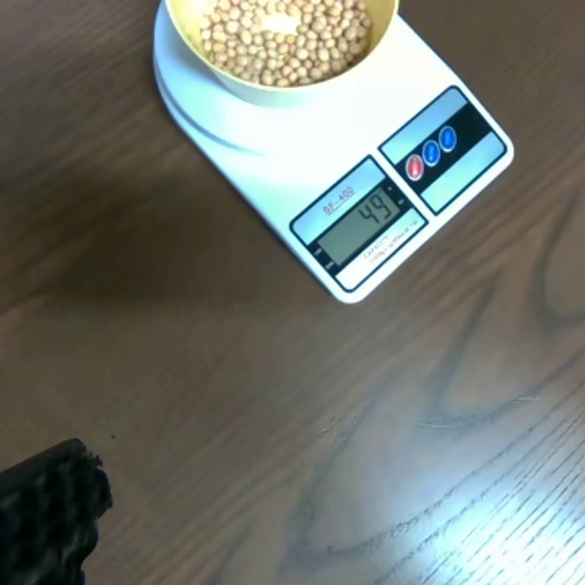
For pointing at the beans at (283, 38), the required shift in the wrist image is up.
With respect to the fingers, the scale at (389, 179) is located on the right.
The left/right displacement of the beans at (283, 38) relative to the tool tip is 4.3 cm to the left.
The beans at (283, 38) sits 29.7 cm from the camera.
